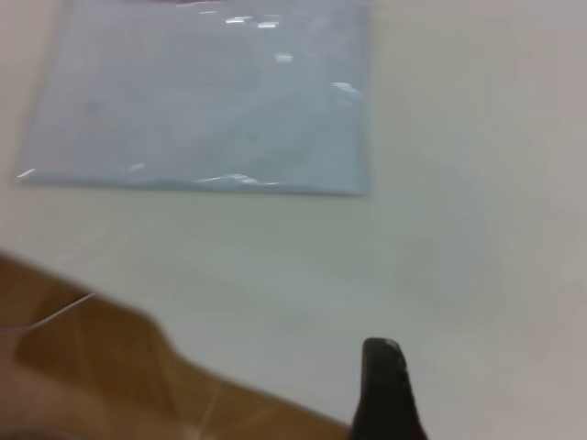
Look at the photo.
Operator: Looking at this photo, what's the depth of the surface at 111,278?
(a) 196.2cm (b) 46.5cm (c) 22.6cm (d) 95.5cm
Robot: b
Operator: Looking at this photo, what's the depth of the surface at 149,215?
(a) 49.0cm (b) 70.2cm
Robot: a
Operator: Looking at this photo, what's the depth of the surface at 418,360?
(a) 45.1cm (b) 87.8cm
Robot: a
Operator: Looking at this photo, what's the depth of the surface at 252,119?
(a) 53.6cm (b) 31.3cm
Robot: a
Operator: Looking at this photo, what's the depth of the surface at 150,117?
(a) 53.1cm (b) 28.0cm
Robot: a
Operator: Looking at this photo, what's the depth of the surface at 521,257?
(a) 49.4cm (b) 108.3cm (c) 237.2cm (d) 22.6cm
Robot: a
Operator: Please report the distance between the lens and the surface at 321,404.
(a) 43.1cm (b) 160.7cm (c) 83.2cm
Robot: a
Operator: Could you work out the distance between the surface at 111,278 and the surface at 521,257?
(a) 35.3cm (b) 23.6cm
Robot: a
